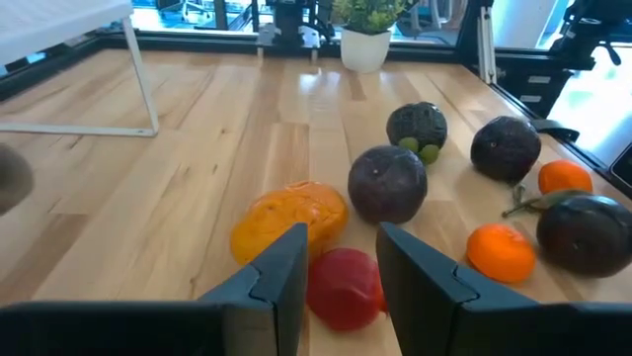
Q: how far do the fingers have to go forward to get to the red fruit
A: about 48 millimetres
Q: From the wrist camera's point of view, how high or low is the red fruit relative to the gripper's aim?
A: 59 millimetres down
